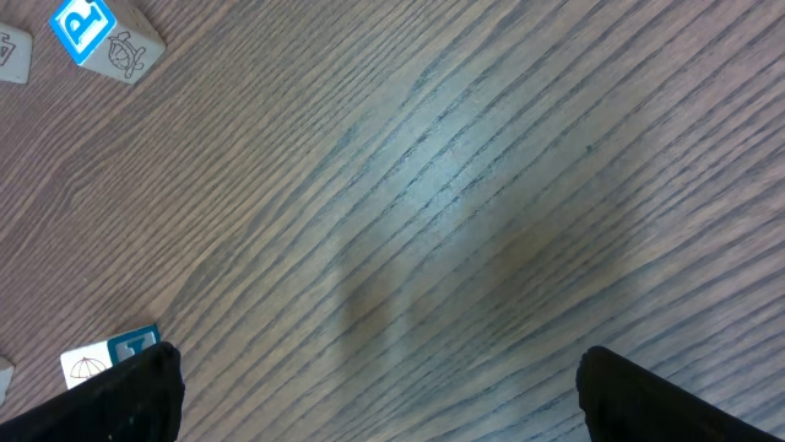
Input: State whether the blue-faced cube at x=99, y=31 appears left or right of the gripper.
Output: left
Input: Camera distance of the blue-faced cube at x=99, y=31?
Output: roughly 7.4 inches
